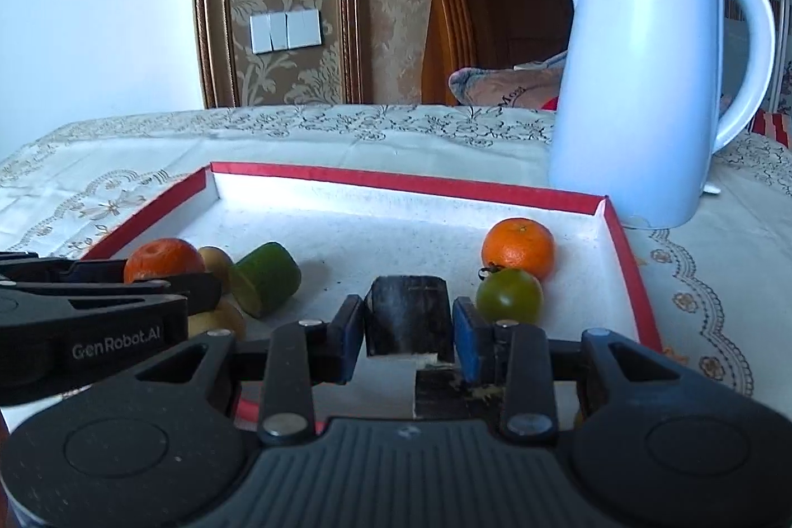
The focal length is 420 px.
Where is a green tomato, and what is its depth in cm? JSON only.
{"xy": [511, 292], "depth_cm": 19.1}
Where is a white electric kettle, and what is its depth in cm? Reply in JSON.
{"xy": [639, 127], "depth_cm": 27.8}
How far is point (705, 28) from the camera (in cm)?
23.5
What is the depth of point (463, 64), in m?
1.133
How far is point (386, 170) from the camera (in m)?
0.392
